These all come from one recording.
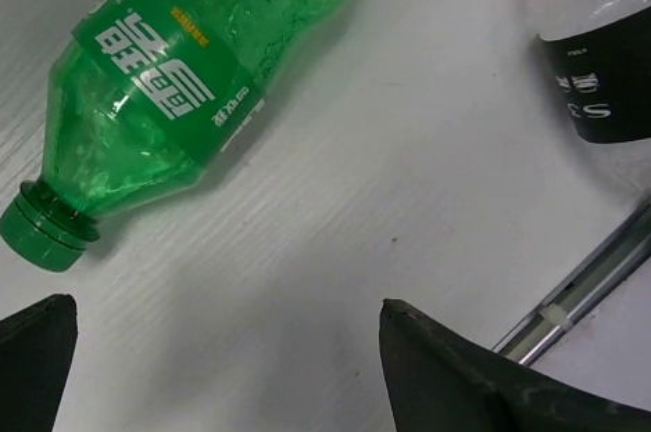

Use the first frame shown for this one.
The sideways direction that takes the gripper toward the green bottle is left.
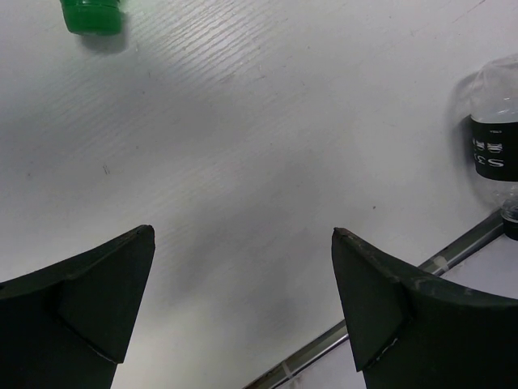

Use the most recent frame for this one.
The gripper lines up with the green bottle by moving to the left.
